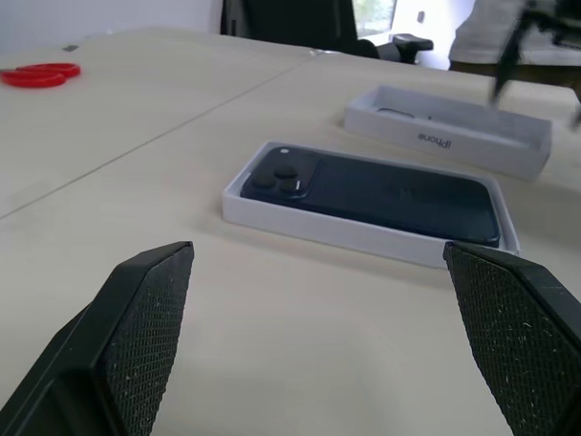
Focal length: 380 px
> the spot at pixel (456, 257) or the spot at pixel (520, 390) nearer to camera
spot at pixel (520, 390)
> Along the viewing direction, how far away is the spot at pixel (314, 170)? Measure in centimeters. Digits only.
27.2
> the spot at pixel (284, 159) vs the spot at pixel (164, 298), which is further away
spot at pixel (284, 159)
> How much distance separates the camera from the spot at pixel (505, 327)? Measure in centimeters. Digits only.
7.5
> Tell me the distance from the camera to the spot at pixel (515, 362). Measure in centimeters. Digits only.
7.2
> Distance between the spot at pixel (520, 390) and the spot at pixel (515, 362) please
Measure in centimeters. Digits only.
0.5
